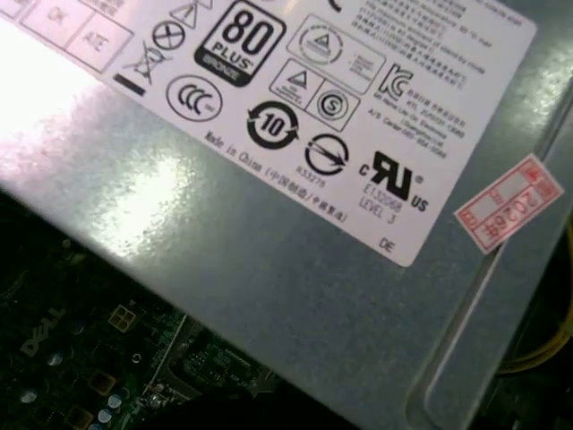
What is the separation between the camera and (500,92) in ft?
0.17

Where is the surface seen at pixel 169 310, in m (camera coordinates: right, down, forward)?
(-0.060, 0.046, 0.180)

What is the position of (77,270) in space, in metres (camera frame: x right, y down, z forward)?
(-0.107, 0.026, 0.180)

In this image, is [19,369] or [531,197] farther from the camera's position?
[19,369]

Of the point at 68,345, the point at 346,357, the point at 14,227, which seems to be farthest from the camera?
the point at 68,345

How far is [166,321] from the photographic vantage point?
0.587 ft

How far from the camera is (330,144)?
48 millimetres

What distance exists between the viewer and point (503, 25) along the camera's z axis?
5.2cm

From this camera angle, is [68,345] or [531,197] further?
[68,345]

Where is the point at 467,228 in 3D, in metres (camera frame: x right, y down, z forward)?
(0.024, 0.001, 0.047)

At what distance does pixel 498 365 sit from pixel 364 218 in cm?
2.5

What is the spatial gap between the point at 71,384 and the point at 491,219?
198 millimetres

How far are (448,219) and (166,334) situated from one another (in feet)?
0.54

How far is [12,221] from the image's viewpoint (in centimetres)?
15.2

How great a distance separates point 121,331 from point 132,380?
24 millimetres

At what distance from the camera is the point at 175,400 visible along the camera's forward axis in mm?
173

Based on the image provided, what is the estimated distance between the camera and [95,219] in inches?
1.77

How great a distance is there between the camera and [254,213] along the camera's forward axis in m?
0.05

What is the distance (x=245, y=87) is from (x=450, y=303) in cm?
4.0

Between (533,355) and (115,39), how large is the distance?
0.493 ft

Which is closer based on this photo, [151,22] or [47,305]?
[151,22]

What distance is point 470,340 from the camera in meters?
0.04

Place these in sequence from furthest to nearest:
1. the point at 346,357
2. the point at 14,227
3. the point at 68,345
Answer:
the point at 68,345 → the point at 14,227 → the point at 346,357
